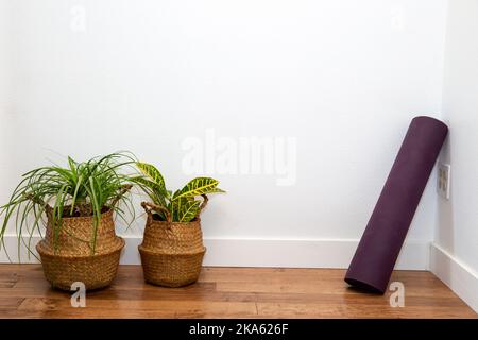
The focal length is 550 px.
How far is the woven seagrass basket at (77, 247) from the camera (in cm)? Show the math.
Edges: (36, 246), (124, 246)
Actual size ≈ 30.1 cm
Size in pixels = 124 − 36 = 88 px
Depth = focal length × actual size ÷ size in pixels = 550 × 30.1 ÷ 88 = 188.1 cm
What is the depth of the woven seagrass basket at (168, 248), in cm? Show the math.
Edges: (151, 210), (152, 284)
Actual size ≈ 26.8 cm
Size in pixels = √((152 − 151)² + (284 − 210)²) = 74 px
Depth = focal length × actual size ÷ size in pixels = 550 × 26.8 ÷ 74 = 199.2 cm
